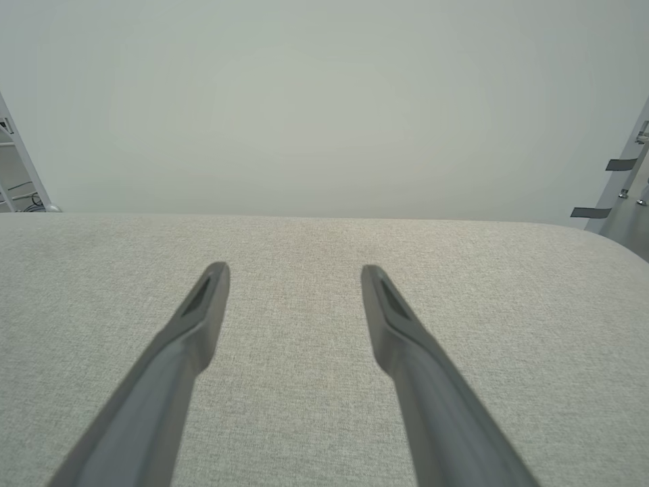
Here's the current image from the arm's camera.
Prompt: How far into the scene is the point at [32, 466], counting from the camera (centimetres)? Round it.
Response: 18 centimetres

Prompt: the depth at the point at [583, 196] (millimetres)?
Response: 641 millimetres

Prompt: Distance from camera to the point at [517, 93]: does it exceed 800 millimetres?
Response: No

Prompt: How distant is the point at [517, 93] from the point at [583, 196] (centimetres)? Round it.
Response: 24 centimetres

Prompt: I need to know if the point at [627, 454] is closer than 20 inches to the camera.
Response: Yes

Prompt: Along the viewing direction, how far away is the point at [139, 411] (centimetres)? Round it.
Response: 6 centimetres

